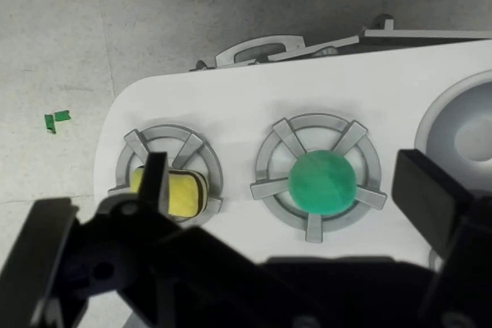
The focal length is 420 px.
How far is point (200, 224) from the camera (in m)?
0.51
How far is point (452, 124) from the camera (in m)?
0.44
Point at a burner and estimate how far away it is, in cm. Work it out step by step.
Position in the image: (313, 132)
Edges: (285, 118), (345, 227)
Size in the image = sqrt((345 - 285)**2 + (227 - 118)**2) = 124 px
True size ~ 13.9 cm
Depth = focal length * true size / size in the image = 420 * 13.9 / 124 = 47.1 cm
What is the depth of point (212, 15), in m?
0.94
